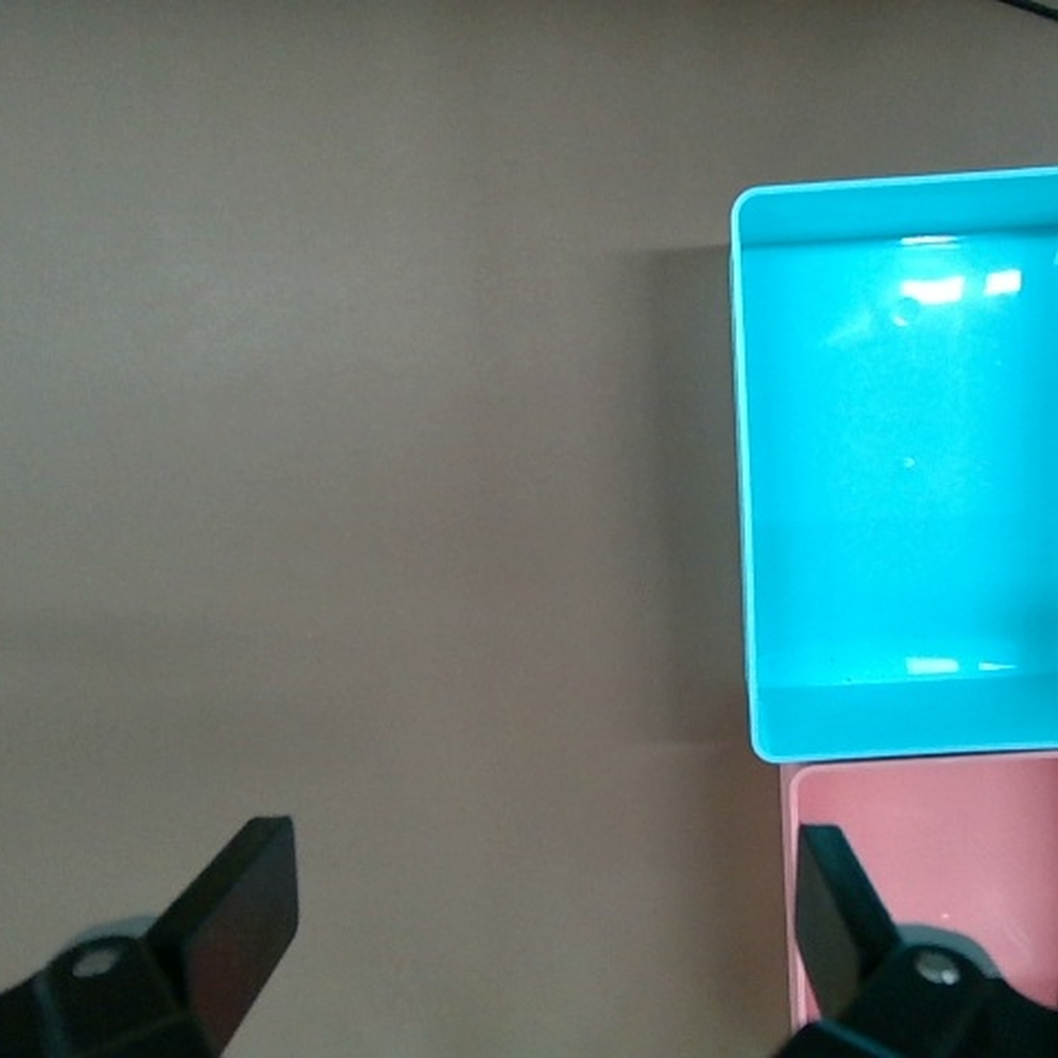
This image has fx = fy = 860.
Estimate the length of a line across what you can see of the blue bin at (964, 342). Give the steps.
Actual span ≈ 32.3 cm
Edge pixels: (959, 175), (980, 750)
Apparent span = √((980 - 959)² + (750 - 175)²) = 575 px
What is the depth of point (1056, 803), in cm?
59.5
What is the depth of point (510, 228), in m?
0.55
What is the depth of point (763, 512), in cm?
57.7
